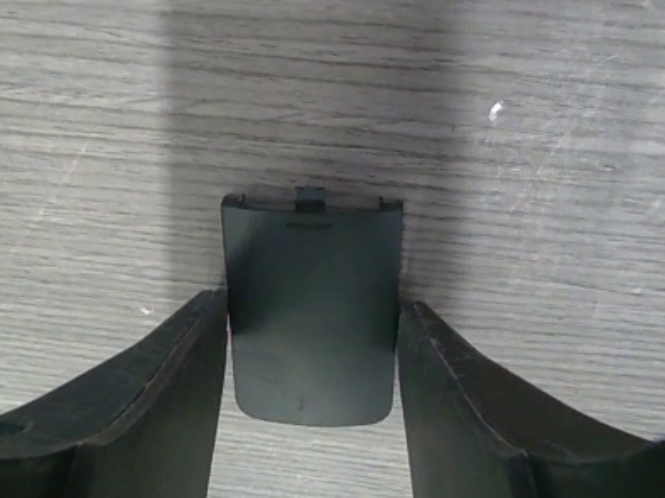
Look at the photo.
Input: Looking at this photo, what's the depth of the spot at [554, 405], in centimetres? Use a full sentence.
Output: The spot at [554, 405] has a depth from the camera of 8.8 cm.
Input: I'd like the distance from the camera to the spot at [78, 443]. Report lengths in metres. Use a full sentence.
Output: The spot at [78, 443] has a depth from the camera of 0.066 m.
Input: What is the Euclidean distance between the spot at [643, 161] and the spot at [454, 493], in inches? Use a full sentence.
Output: The direct distance between the spot at [643, 161] and the spot at [454, 493] works out to 3.1 in.
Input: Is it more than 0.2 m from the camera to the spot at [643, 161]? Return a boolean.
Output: false
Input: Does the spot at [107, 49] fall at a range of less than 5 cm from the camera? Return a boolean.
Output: false
